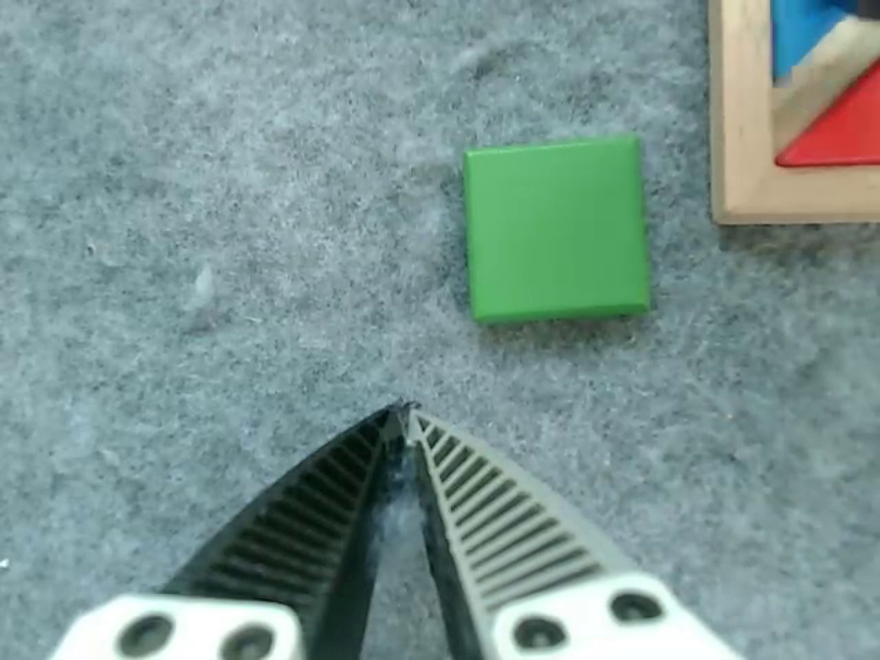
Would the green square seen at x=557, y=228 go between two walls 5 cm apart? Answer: Yes
